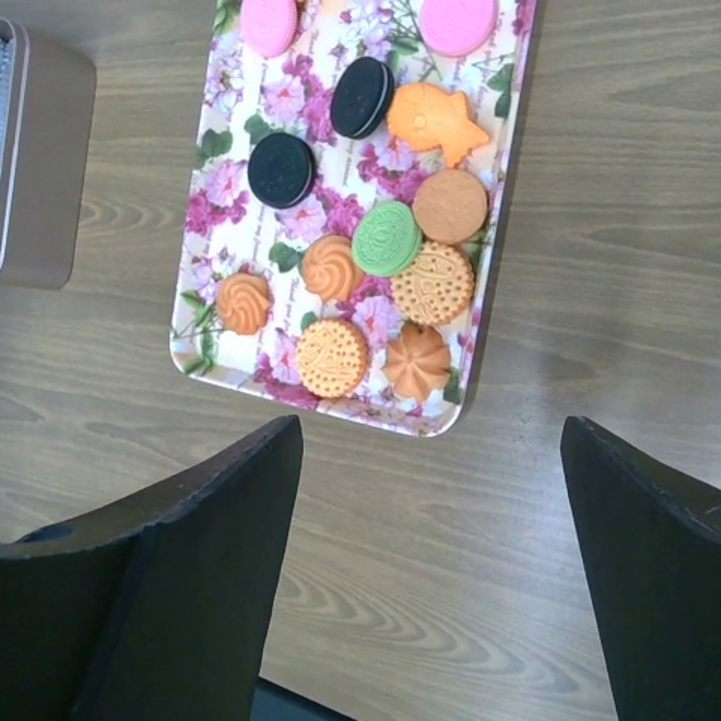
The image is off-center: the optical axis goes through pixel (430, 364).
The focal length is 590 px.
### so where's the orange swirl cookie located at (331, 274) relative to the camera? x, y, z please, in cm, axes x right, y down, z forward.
-5.9, -5.4, 35.0

